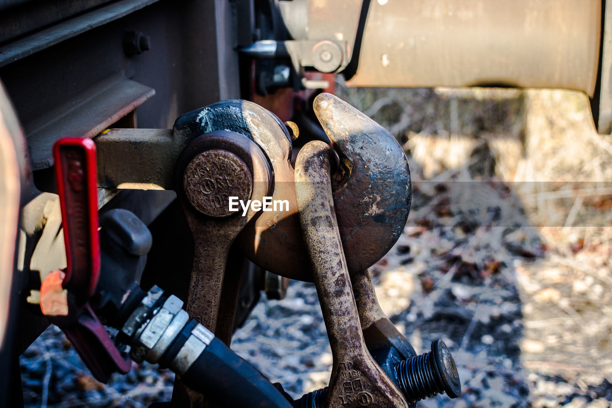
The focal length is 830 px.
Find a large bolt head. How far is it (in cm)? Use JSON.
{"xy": [216, 182], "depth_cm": 78.3}
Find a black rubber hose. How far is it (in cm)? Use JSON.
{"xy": [232, 380], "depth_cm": 72.7}
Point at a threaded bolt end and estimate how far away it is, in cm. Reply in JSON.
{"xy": [428, 374], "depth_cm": 79.3}
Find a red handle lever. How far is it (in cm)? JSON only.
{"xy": [83, 257], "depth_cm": 64.1}
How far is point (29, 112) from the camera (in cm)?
78.6
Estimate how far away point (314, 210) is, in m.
0.792
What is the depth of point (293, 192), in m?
0.825
